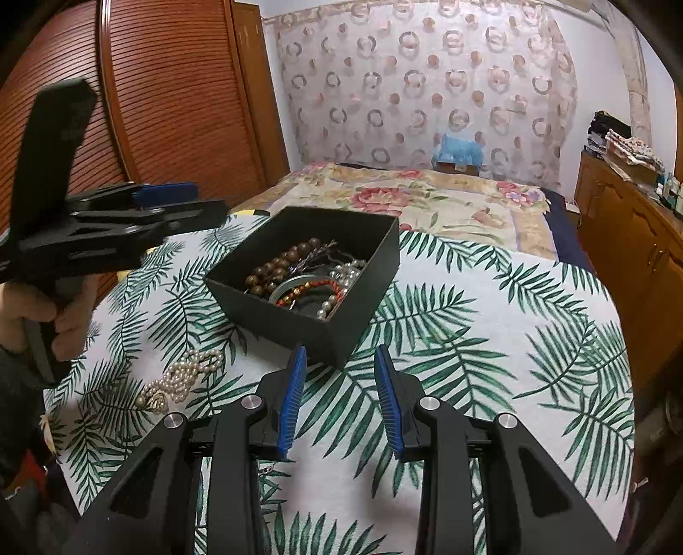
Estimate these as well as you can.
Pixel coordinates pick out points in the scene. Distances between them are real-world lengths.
Based on this photo, what's the distance between the point at (180, 211) and the point at (372, 264)? Tell me briefly. 13.3 centimetres
Based on this photo, what's the distance between the point at (212, 298) and the point at (338, 71)? Tell me briefly. 212.1 centimetres
Based on this photo, what's the distance between the point at (518, 265) and the point at (248, 149)? Tell me briefly. 137.3 centimetres
The point at (248, 149) closer than 300 centimetres to the lens? Yep.
From where the camera stands, is the point at (338, 71) or the point at (397, 257) closer? Tell me briefly. Should be the point at (397, 257).
Estimate the camera's range to the point at (180, 211). Tell me briefly. Maybe 12.7 centimetres.
Depth reading at the point at (212, 298)? Tell me briefly. About 27.0 centimetres.
